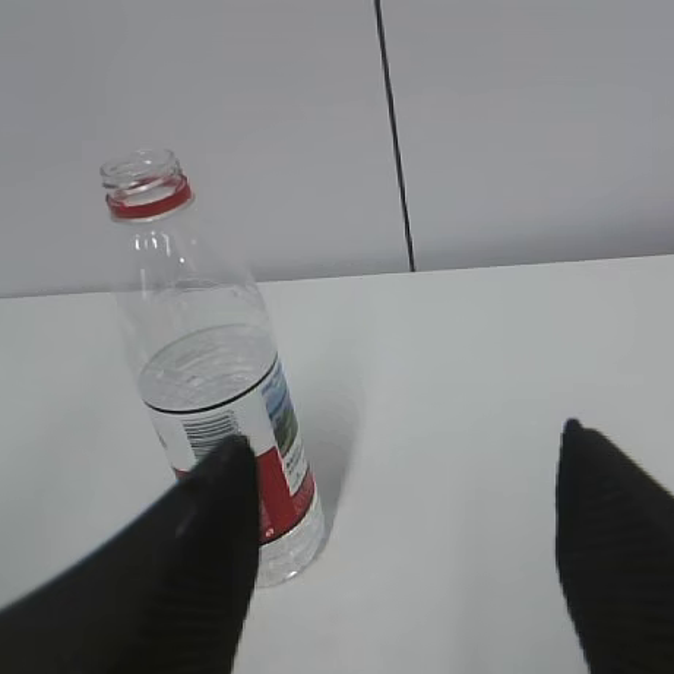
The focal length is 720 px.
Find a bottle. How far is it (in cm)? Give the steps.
Location: (212, 380)
Opposite edges: (138, 386), (276, 348)
Apparent size = sqrt((276 - 138)^2 + (386 - 348)^2) = 143 px
True size ≈ 6.2 cm
Depth = focal length * true size / apparent size = 720 * 6.2 / 143 = 31.2 cm
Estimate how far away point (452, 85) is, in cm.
56.2
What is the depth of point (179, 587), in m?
0.083
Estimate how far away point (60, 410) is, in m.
0.533
